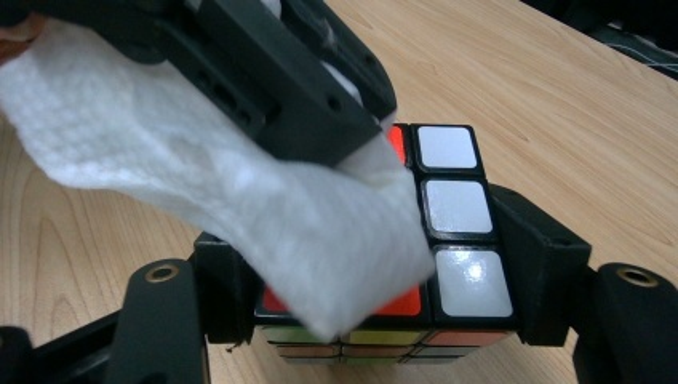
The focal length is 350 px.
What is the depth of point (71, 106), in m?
0.068
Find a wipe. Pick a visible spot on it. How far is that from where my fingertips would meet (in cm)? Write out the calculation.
Where the fingertips would meet: at (365, 212), depth ≈ 11.2 cm
Wipe: at (242, 216), depth ≈ 6.8 cm
Ahead = object depth - fingertip depth = 6.8 - 11.2 = -4.4 cm
Right of the fingertips ≈ -2.8 cm
Down from the fingertips ≈ -0.2 cm
Total distance = √(ahead² + right² + down²) = √((-4.4)² + (-2.8)² + (-0.2)²) = 5.2 cm
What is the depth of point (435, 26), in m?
0.341
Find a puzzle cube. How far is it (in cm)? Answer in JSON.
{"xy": [448, 202], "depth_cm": 8.5}
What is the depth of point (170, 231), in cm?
18.0
